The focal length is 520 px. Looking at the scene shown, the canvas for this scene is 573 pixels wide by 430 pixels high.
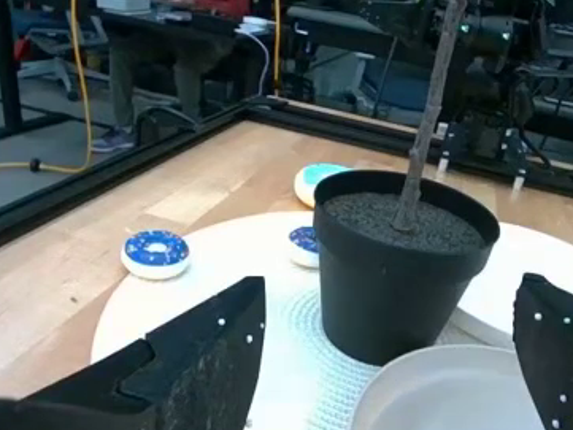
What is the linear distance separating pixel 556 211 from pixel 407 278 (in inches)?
17.32

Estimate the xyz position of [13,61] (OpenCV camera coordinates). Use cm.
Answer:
(-132.4, -75.5, 266.2)

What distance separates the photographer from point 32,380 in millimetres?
304

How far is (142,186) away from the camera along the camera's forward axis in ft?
1.81

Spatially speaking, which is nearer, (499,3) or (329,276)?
(329,276)

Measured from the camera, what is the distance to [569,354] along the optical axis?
0.267 feet

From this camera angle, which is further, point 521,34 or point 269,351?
point 521,34

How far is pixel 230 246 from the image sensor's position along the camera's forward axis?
1.485 feet

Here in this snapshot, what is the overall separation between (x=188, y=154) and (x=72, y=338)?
34.8 cm

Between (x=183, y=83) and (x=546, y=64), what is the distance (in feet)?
5.68

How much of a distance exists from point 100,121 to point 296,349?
299.6 centimetres

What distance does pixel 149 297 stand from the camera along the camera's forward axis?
375mm

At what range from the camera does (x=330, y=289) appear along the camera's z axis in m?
0.33

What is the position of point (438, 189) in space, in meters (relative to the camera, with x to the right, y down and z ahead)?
(0.114, -0.019, 0.373)

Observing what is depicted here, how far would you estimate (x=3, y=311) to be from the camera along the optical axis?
0.35 meters

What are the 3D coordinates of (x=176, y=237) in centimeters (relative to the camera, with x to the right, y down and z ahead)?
(-8.6, 1.8, 42.2)

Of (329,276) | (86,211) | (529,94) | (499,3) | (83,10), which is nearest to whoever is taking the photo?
(329,276)

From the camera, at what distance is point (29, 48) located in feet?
11.48

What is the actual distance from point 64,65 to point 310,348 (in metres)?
3.55

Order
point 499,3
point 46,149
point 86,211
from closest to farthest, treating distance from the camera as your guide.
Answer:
point 86,211
point 499,3
point 46,149

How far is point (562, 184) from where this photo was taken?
2.238ft

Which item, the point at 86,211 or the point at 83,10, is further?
the point at 83,10

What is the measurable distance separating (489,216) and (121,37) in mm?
2185
